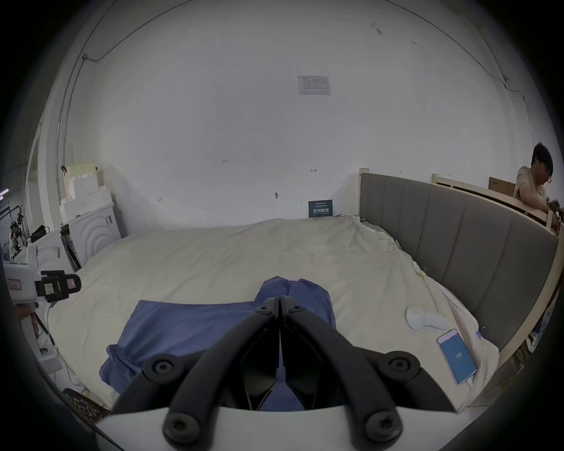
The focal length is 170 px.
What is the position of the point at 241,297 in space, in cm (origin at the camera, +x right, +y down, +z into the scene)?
(-12.7, 22.5, 48.0)

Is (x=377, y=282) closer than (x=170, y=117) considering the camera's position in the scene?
Yes

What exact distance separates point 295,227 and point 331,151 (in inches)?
23.59

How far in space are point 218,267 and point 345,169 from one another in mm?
1033

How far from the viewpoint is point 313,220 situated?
1084 mm

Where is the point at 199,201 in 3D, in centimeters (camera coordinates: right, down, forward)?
(-63.9, -18.7, 117.3)

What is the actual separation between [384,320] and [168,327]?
59.0cm

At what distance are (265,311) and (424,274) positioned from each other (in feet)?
1.91

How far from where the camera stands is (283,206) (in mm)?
1194

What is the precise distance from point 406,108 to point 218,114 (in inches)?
59.54

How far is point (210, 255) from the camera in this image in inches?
29.70

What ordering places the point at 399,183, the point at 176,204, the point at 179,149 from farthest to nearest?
the point at 176,204 → the point at 179,149 → the point at 399,183

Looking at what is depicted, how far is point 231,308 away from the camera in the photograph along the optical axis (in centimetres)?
43.6

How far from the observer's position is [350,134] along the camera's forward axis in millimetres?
1013

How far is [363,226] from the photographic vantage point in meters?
0.84

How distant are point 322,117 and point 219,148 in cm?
76.0

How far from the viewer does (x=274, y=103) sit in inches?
37.26

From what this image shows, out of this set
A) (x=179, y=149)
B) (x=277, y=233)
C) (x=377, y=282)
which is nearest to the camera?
(x=377, y=282)

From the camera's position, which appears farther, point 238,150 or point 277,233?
point 238,150

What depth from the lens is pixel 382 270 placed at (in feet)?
1.64

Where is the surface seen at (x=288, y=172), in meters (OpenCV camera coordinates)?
(0.046, -0.367, 1.115)

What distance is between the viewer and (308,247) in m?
0.73

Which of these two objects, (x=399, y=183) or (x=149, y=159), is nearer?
(x=399, y=183)
